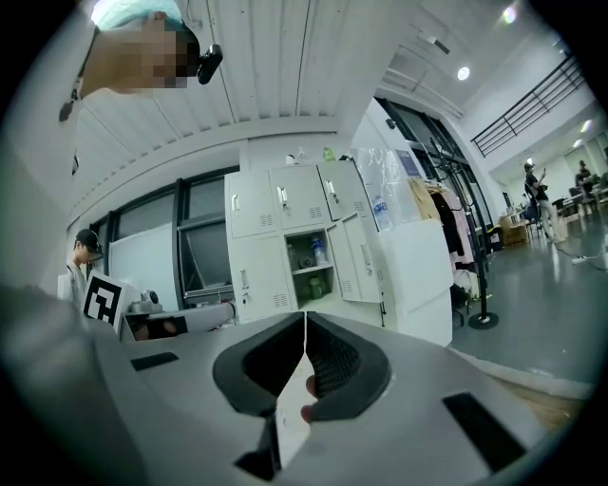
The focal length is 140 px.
- depth reading for the door near <357, 259> (centimetres): 64.8
- farther target (the spot at <198, 325>, the spot at <421, 289>): spot at <421, 289>
- the spot at <294, 266> / the door near <357, 259> distance (centimetres): 42.3
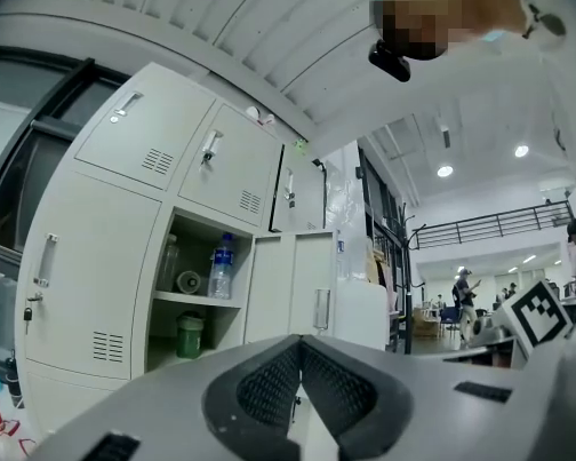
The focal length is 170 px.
- depth reading for the tub near <190, 335> (centimetres): 44.7
- farther target (the spot at <334, 134>, the door near <269, 285>): spot at <334, 134>
- the bottle near <221, 268> / the tub near <190, 335> distance (centimetres): 24.5
